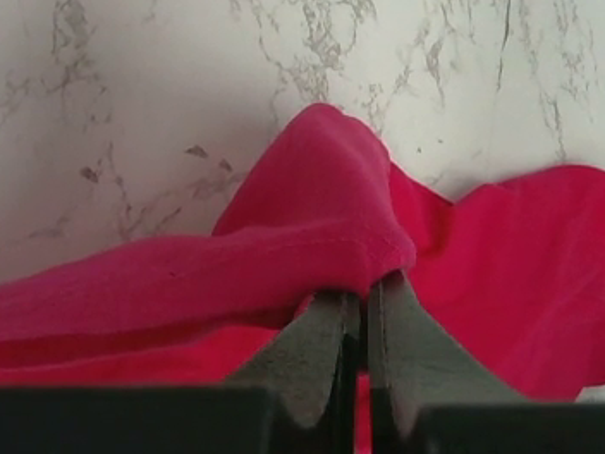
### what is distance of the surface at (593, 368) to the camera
About 22.5 in.

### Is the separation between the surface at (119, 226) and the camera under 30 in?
Yes.

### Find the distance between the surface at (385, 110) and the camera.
About 18.8 in.

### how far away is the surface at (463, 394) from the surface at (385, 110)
About 16.4 in.

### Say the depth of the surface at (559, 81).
About 22.8 in.

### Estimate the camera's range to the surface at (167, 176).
About 15.6 in.

